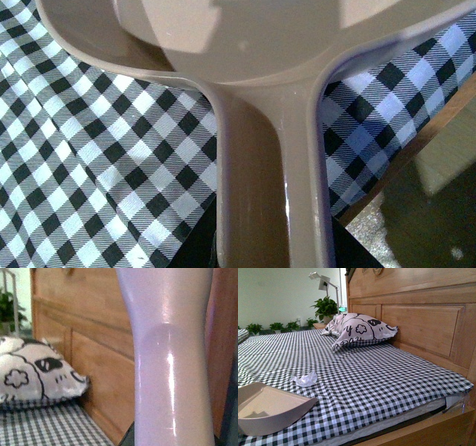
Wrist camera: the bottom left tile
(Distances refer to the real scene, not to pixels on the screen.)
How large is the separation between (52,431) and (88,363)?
9.42 inches

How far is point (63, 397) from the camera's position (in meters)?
0.977

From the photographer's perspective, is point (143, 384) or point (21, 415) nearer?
point (143, 384)

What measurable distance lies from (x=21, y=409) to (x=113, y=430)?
13.86 inches

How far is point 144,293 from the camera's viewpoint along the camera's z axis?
3.74 inches

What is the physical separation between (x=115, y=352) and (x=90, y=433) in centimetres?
25.0

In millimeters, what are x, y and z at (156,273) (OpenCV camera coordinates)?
(13, -28, 94)

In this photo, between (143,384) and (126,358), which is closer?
(143,384)

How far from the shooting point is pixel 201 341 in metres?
0.088

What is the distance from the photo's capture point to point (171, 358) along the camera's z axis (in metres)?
0.082

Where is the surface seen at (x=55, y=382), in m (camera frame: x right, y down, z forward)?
(-0.217, 0.091, 0.972)

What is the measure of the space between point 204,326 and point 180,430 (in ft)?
0.127

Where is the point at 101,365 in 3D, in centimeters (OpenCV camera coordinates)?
(-5.1, 2.6, 82.1)

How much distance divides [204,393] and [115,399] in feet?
2.267

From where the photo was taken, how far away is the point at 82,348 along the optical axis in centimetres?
93.5

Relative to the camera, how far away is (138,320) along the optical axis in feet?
0.309

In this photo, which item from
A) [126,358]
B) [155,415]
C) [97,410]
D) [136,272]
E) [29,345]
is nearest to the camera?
[155,415]

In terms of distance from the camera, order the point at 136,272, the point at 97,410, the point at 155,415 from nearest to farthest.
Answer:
the point at 155,415, the point at 136,272, the point at 97,410

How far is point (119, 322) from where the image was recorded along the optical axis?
712mm

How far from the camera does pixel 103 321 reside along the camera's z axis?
79.0cm

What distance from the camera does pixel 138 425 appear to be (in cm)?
8.0

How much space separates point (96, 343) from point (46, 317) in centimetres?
55.1
